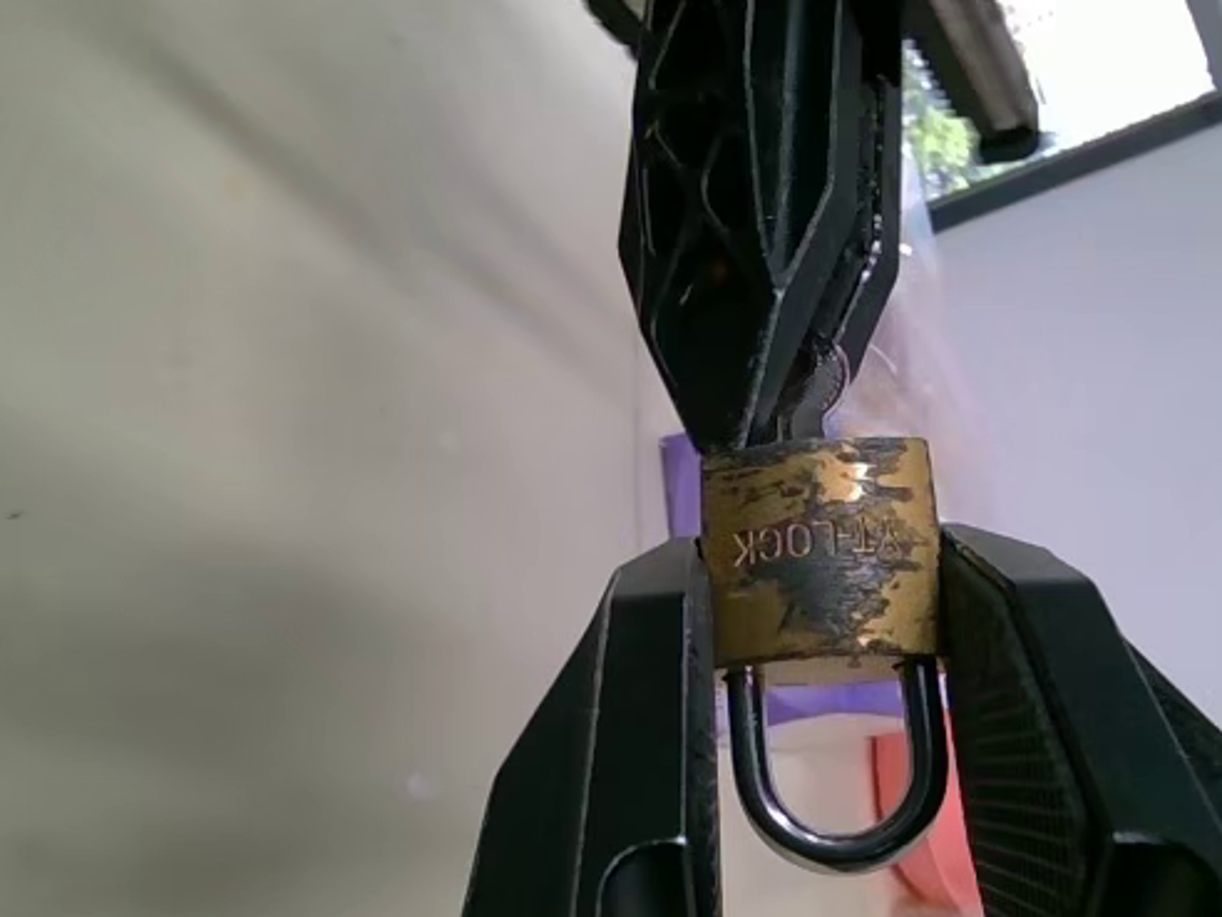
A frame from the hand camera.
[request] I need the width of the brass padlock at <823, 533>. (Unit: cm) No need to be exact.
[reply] about 2 centimeters
